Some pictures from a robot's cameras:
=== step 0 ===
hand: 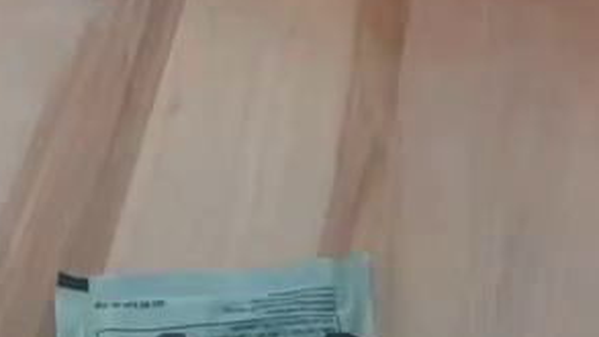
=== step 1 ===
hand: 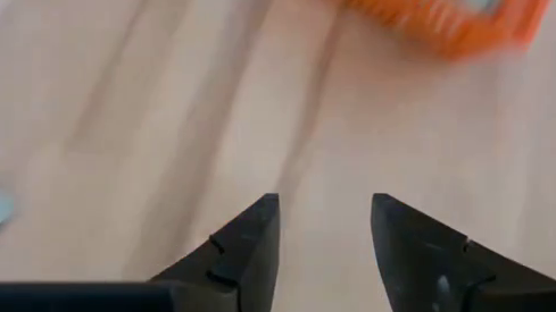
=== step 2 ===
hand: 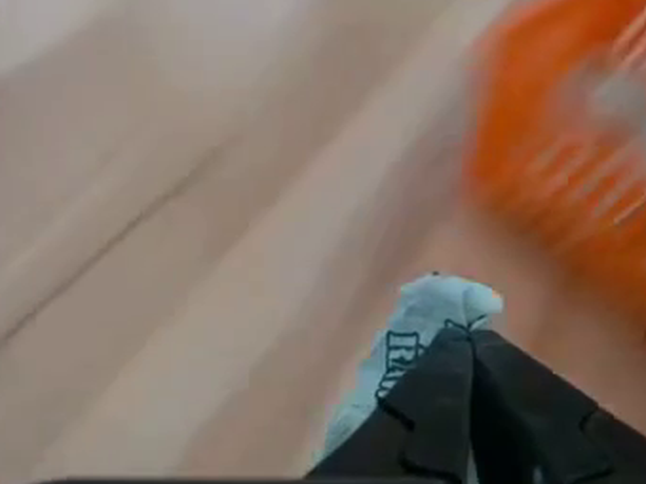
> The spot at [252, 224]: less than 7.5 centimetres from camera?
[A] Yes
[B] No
B
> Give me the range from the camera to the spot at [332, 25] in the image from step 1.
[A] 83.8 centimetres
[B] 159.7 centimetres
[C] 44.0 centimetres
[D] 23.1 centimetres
D
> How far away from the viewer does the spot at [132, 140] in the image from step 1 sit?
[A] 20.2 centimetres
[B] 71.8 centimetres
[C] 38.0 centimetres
A
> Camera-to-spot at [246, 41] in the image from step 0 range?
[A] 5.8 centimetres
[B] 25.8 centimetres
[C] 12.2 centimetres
C
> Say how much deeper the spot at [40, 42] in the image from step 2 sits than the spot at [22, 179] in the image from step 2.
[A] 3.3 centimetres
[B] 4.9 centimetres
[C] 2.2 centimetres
A
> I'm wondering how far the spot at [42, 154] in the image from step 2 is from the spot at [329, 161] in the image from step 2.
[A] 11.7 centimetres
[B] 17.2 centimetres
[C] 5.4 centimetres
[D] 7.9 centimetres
D
